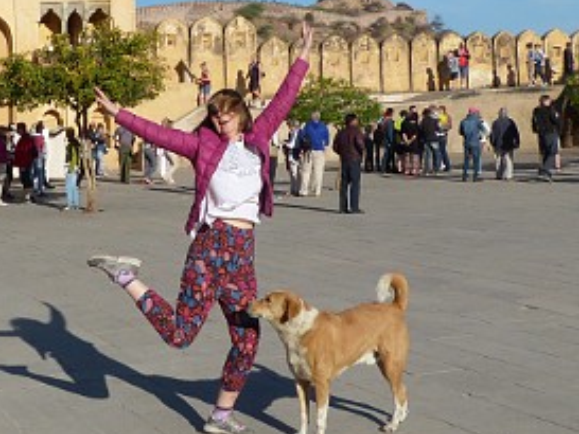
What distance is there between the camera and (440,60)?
126 feet

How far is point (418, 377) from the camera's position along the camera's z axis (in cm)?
630

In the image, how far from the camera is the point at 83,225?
15809 millimetres

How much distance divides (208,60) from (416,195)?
15733mm

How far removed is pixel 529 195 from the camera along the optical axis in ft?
62.2

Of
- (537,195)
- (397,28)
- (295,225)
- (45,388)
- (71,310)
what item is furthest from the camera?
(397,28)

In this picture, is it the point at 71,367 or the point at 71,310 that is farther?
the point at 71,310

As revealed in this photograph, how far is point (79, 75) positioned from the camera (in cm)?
1963

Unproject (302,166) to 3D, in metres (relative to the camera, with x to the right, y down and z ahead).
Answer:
(0.23, -0.96, 21.08)

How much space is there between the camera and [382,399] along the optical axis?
5.91 m

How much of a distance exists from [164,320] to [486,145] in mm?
30276

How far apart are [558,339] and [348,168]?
9.34m

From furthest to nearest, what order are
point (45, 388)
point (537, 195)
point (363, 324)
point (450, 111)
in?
point (450, 111) → point (537, 195) → point (45, 388) → point (363, 324)

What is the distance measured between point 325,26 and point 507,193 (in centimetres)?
5694

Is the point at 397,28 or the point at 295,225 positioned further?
the point at 397,28

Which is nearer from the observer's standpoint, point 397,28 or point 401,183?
point 401,183

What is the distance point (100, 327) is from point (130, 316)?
1.32 ft

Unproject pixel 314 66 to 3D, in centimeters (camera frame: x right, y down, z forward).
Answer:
(85, -499, 3682)

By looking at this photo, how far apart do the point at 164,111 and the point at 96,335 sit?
25728 mm

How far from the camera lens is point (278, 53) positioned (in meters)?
35.4

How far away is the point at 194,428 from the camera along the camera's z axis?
538cm

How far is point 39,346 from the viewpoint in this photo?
289 inches

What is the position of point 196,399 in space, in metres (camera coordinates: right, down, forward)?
(-0.50, 0.96, 5.96)
